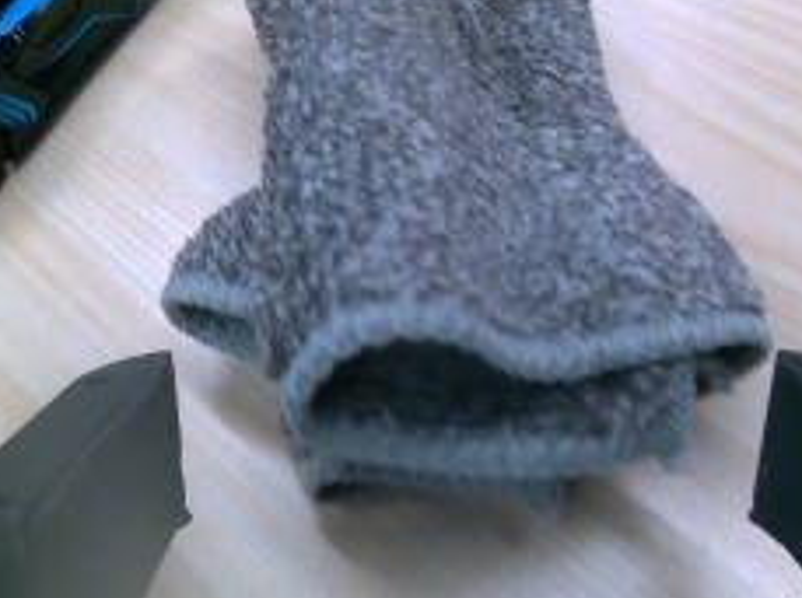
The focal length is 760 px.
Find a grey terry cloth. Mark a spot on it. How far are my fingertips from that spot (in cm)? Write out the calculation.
Where the fingertips would meet: pixel (461, 389), depth ≈ 11.2 cm
Grey terry cloth: pixel (481, 288), depth ≈ 9.9 cm
Forward = object depth − fingertip depth = 9.9 − 11.2 = -1.3 cm
Right of the fingertips ≈ 0.2 cm
Down from the fingertips ≈ -1.4 cm
Total distance = √(forward² + right² + down²) = √((-1.3)² + 0.2² + (-1.4)²) = 1.9 cm
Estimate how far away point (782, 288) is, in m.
0.149
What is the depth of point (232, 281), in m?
0.126
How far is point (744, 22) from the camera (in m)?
0.189
